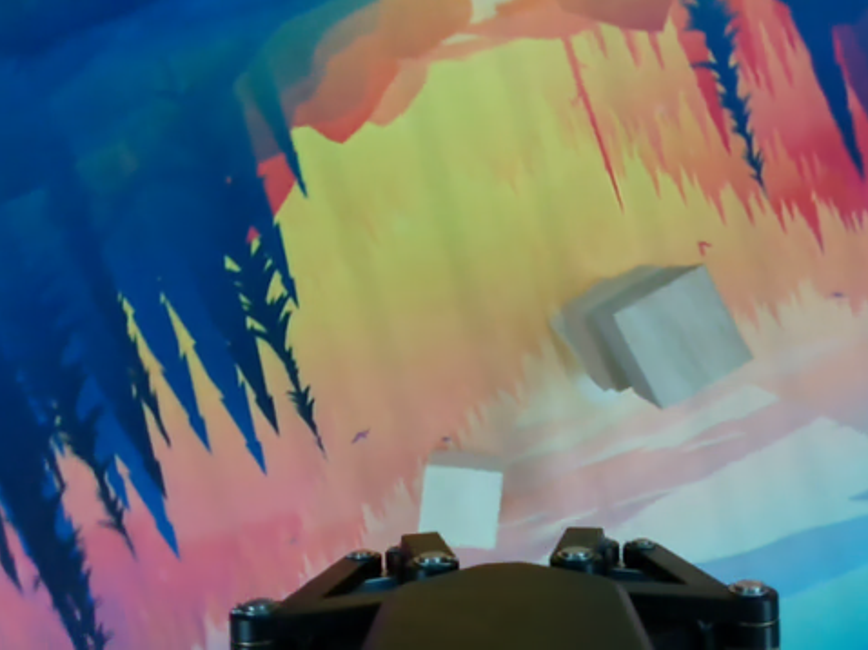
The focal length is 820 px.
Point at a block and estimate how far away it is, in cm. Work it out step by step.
Location: (463, 474)
Edges: (421, 495), (499, 504)
Span in the image = sqrt((499 - 421)^2 + (504 - 495)^2) = 79 px
True span ≈ 3.0 cm
Distance from the camera = focal length * true span / span in the image = 820 * 3.0 / 79 = 31.1 cm
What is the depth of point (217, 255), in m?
0.33
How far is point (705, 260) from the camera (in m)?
0.35
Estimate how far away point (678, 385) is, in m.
0.23
